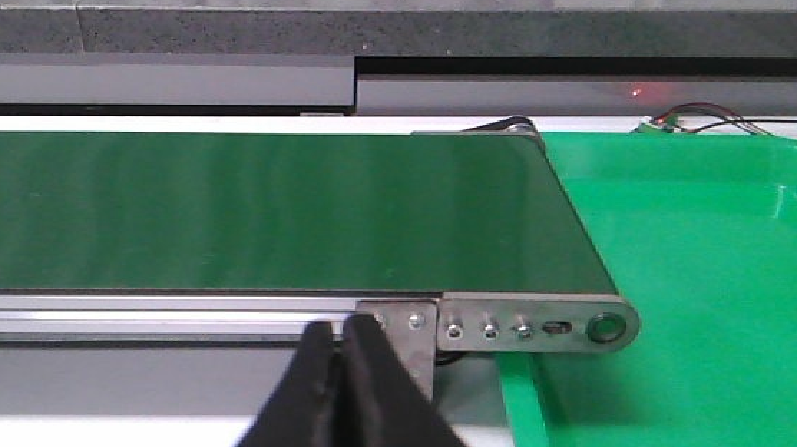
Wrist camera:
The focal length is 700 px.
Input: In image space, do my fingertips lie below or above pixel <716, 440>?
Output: Above.
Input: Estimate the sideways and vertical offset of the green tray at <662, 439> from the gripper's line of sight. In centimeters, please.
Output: Right by 13.9cm, down by 14.1cm.
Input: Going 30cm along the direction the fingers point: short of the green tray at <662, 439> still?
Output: No.
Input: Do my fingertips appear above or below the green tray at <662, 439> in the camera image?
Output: Above.
